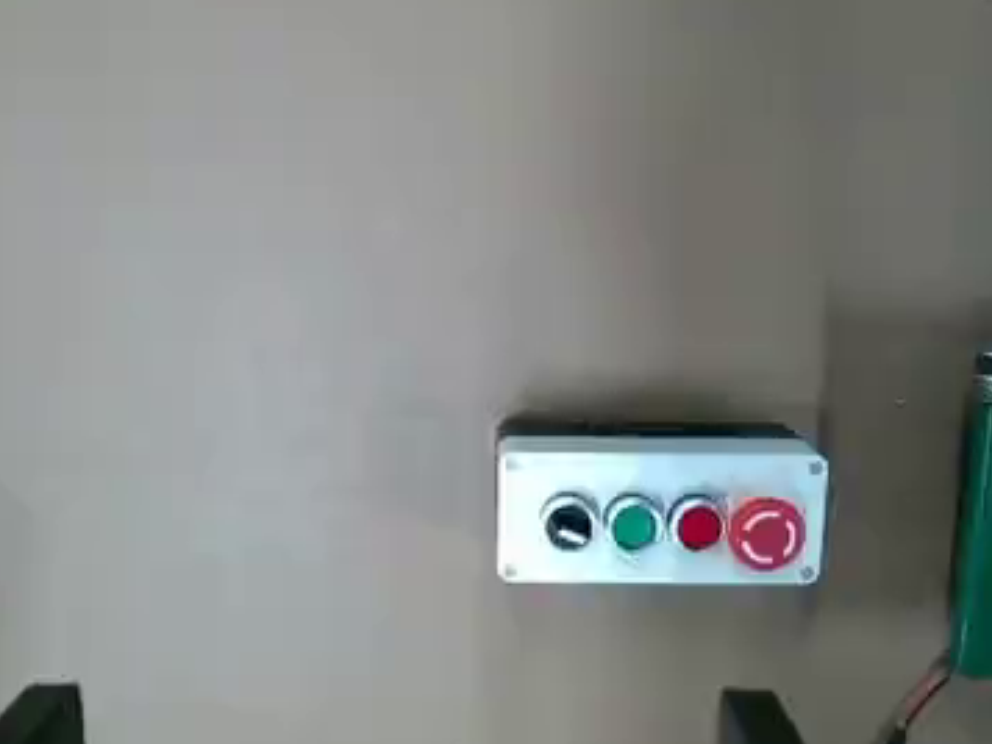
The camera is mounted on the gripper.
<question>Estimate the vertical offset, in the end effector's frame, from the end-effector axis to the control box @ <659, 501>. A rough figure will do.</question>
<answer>Down: 7 centimeters</answer>
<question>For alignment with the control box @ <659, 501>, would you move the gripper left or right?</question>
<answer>Right</answer>
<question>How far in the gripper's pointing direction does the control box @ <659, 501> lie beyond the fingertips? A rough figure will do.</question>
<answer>~40 centimeters</answer>
